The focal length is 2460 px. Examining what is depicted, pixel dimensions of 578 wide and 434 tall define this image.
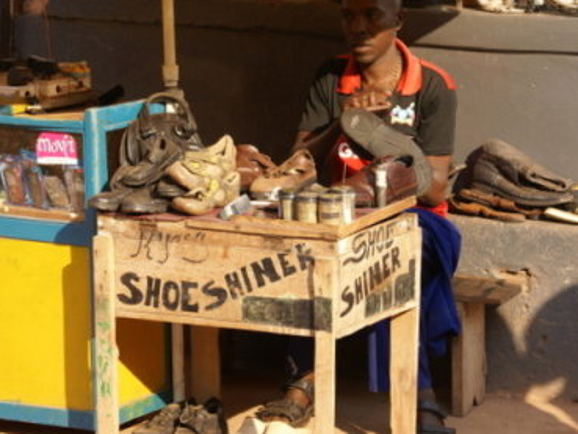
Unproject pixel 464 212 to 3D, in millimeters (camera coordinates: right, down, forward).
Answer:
(676, -18, 9481)

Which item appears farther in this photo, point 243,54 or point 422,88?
point 243,54

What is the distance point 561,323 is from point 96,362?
2.09 meters

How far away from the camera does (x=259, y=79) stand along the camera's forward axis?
1063 cm

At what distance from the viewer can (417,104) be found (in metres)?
8.82

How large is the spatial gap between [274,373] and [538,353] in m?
1.20

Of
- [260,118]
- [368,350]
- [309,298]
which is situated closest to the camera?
[309,298]

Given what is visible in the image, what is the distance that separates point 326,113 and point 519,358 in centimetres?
121

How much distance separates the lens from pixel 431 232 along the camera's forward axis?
8.51 metres

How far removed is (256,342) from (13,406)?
1.83 meters

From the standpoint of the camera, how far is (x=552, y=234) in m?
9.17

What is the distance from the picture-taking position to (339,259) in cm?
729

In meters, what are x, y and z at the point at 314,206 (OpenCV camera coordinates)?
(0.08, -0.03, 7.37)

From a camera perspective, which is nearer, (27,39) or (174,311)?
(174,311)

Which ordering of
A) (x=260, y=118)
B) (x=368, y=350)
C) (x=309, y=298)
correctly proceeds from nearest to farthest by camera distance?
(x=309, y=298)
(x=368, y=350)
(x=260, y=118)

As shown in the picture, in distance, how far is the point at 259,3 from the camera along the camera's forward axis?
10.5 meters

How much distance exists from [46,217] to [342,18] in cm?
160

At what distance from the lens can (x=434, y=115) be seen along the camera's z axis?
28.8 ft

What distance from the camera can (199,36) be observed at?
10875 mm

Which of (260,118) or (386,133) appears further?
(260,118)

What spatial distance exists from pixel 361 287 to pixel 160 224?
2.14ft

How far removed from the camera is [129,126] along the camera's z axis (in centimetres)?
806

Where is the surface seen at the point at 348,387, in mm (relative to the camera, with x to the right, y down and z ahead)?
(232, 666, 9606)
